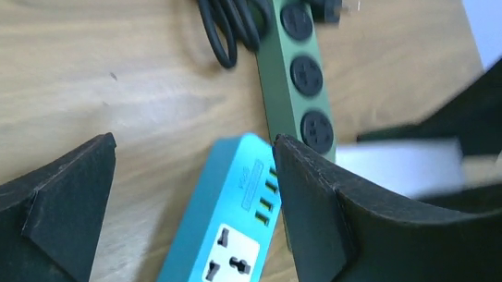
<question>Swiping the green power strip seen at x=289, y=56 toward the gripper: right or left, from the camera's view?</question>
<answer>left</answer>
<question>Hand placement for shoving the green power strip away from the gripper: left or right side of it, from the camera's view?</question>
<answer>left</answer>
